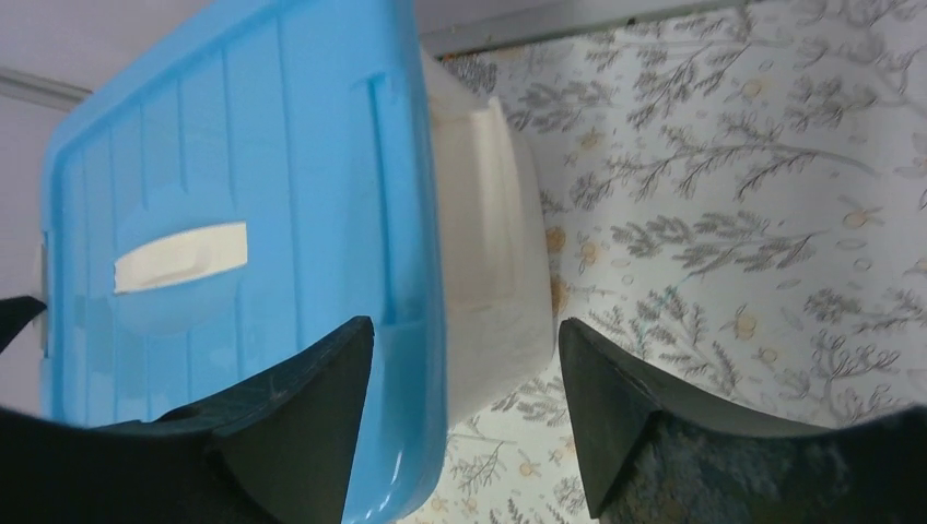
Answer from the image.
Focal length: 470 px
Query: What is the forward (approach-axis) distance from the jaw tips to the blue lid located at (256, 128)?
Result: About 9.4 centimetres.
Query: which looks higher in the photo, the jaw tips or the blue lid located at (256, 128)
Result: The blue lid located at (256, 128) is higher in the photo.
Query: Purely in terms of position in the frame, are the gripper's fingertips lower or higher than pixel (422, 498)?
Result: The gripper's fingertips are higher in the frame.
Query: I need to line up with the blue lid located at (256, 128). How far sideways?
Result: Just about 9.1 centimetres to the left.
